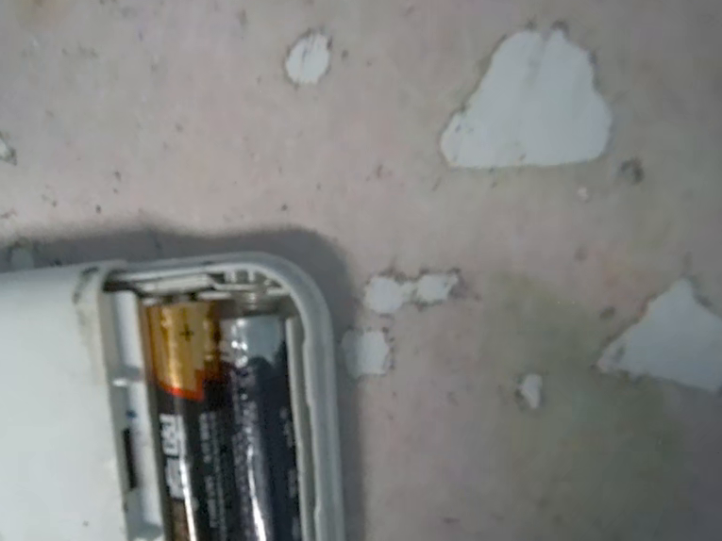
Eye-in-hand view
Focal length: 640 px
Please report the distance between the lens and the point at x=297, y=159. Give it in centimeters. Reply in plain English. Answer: 10.1 centimetres from the camera.
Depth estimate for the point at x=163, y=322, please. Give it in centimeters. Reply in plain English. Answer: The point at x=163, y=322 sits about 8.9 centimetres away.
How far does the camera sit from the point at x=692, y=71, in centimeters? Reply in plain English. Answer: The point at x=692, y=71 sits about 9.3 centimetres away.
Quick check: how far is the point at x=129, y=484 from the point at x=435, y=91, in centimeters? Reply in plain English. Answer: Close to 6.9 centimetres.
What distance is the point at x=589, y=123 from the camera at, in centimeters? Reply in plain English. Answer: Close to 9.4 centimetres.
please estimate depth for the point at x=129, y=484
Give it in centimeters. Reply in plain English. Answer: Maybe 8.7 centimetres.
